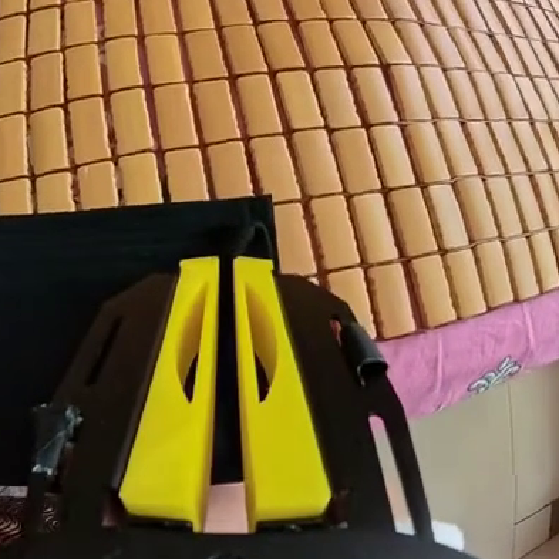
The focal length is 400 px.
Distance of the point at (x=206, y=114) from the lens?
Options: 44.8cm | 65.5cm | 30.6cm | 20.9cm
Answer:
20.9cm
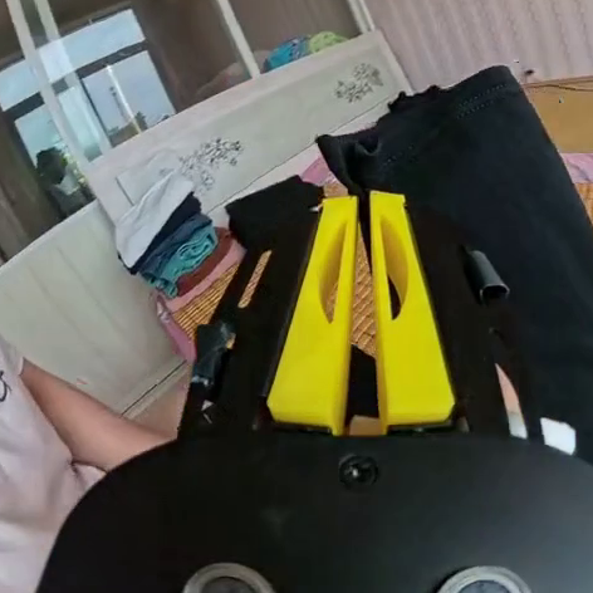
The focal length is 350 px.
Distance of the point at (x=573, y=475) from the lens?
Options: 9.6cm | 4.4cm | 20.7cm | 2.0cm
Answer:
4.4cm
